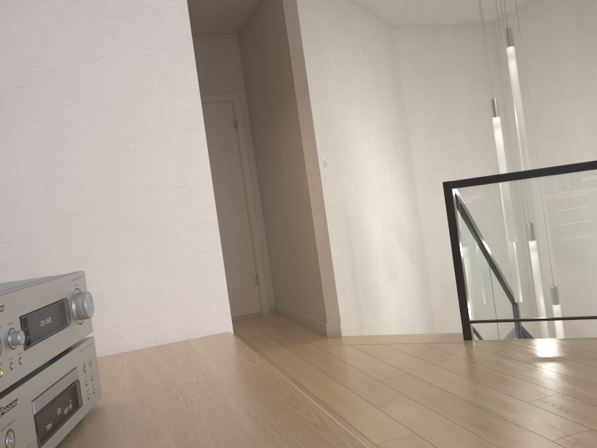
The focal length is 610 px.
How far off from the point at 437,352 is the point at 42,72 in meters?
3.02

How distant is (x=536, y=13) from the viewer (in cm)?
603

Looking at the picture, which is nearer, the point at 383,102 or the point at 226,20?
the point at 226,20

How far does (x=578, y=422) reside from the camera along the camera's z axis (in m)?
2.34

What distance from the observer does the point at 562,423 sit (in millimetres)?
2353

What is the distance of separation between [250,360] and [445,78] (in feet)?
20.0

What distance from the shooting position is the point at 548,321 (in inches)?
257

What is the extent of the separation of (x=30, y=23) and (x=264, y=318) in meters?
4.69

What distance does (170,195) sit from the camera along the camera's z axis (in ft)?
3.78

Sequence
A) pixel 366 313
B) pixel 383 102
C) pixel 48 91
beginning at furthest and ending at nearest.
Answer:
pixel 383 102 > pixel 366 313 > pixel 48 91

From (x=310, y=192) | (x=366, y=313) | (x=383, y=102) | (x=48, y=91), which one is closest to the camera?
(x=48, y=91)

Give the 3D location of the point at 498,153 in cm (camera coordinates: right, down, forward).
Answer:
(154, -54, 466)

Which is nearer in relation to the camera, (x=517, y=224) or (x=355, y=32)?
(x=517, y=224)

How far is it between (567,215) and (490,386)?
120 cm

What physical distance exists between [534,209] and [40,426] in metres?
3.40

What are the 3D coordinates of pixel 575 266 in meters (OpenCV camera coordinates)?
(1.60, 0.25, 3.50)

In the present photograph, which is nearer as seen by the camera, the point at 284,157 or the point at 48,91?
the point at 48,91

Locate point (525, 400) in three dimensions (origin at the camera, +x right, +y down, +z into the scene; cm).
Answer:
(99, 77, 265)

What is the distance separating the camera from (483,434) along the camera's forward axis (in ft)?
7.74

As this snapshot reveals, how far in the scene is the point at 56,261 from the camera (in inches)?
43.0

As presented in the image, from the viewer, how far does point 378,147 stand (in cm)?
551

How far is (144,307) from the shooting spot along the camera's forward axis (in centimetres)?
114

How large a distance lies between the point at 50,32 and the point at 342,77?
404 cm
